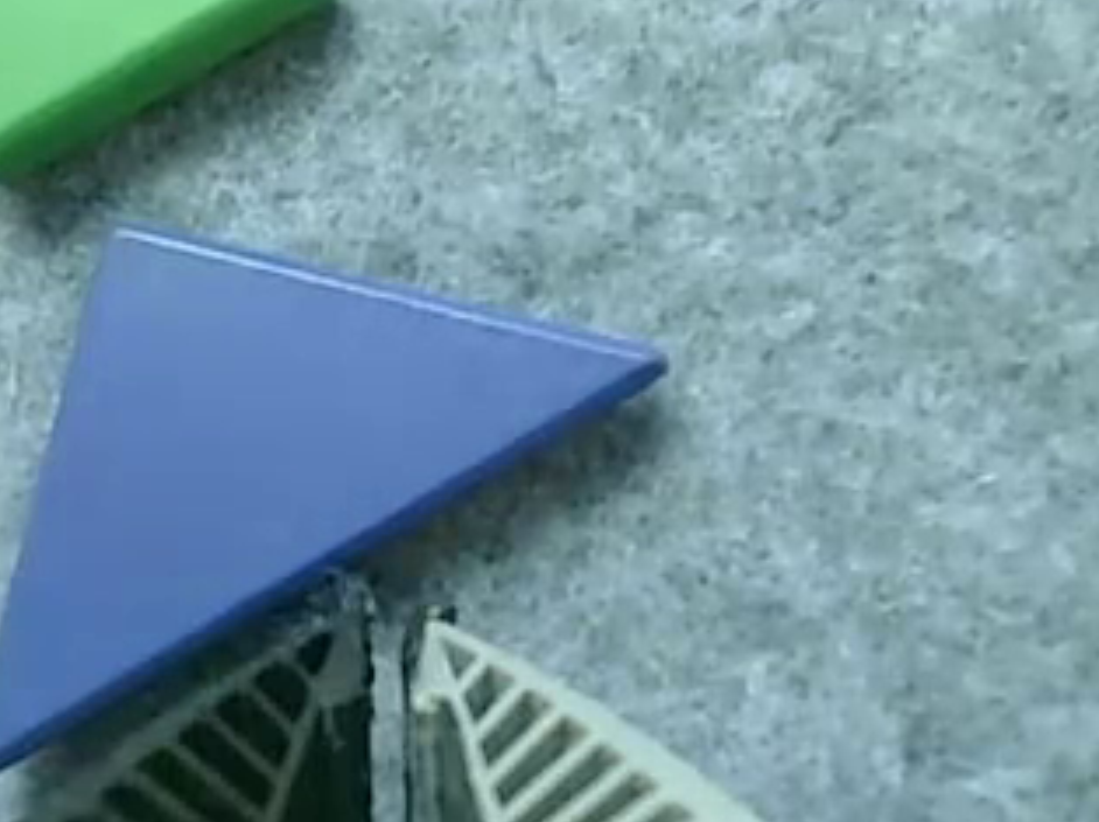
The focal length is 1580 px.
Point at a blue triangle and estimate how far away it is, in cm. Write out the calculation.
Position in the image: (267, 411)
Edge pixels: (120, 232), (322, 572)
Size in pixels = sqrt((322 - 120)**2 + (572 - 232)**2) = 395 px
True size ~ 3.3 cm
Depth = focal length * true size / size in pixels = 1580 * 3.3 / 395 = 13.2 cm
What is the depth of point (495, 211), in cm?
13.7
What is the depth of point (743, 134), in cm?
13.6
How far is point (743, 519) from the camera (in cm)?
13.2
